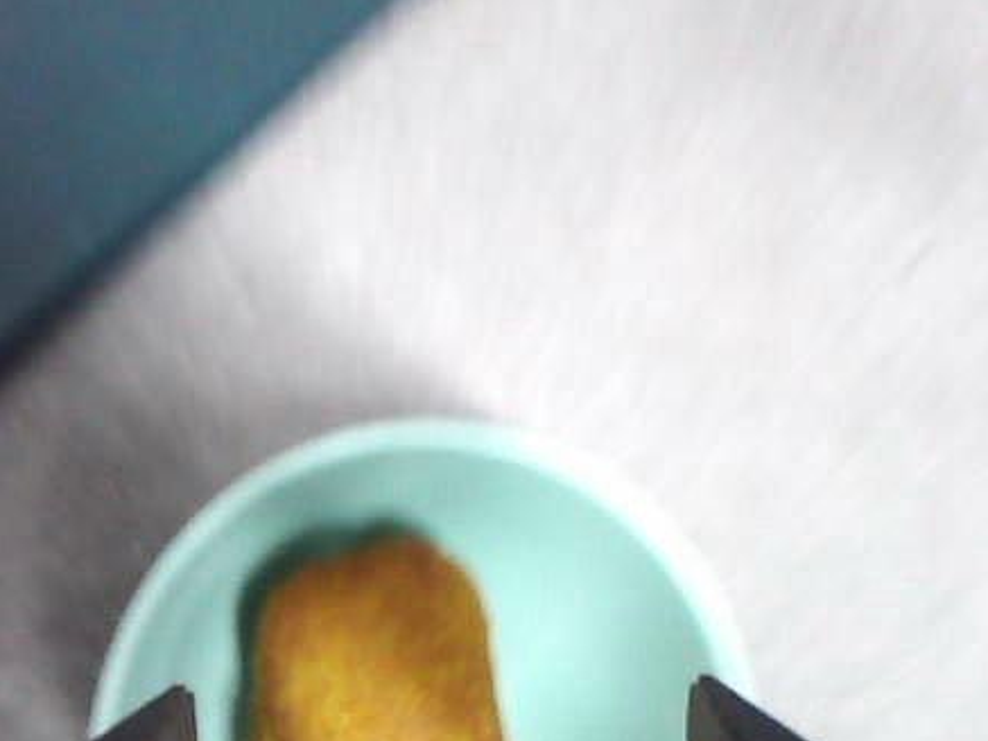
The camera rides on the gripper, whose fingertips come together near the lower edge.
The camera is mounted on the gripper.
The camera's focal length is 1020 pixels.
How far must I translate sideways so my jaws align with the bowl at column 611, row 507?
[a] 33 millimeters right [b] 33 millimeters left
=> a
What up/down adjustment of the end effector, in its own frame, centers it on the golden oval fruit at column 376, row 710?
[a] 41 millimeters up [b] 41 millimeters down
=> b
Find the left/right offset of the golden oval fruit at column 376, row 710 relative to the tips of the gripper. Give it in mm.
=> 14 millimeters left
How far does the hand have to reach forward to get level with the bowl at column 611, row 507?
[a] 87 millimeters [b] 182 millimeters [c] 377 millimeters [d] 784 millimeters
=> a
